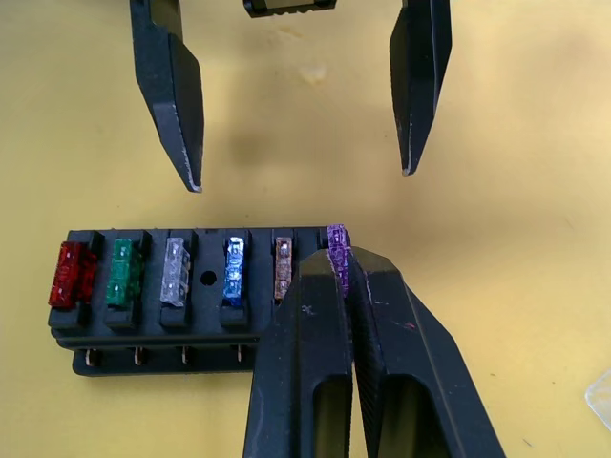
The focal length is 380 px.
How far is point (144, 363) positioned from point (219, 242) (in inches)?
1.70

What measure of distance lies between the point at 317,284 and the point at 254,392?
2.4 centimetres

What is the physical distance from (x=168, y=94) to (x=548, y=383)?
15.2 centimetres

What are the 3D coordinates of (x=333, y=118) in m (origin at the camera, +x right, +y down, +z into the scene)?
(0.013, -0.050, 0.169)

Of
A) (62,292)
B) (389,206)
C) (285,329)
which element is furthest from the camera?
(389,206)

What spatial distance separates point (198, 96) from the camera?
0.130 m

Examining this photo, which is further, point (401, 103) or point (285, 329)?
point (401, 103)

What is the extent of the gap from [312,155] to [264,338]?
0.108 metres

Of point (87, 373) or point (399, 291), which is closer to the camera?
point (399, 291)

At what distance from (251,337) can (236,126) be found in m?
0.095

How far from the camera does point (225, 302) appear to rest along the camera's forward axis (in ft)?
0.349

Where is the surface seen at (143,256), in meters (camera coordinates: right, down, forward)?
(-0.049, 0.008, 0.115)

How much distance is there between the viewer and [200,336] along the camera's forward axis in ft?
0.351

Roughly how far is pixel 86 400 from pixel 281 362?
9.5 centimetres

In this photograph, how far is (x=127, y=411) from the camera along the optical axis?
12.2cm

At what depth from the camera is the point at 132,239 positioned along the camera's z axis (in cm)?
11.4

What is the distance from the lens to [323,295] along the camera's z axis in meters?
0.071

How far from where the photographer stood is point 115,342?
0.109 meters

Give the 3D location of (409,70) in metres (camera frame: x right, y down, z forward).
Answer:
(0.032, -0.050, 0.118)

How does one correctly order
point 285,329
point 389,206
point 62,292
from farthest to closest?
point 389,206, point 62,292, point 285,329

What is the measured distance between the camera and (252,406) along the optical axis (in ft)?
0.189

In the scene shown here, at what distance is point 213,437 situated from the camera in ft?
0.392

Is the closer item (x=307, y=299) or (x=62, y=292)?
(x=307, y=299)
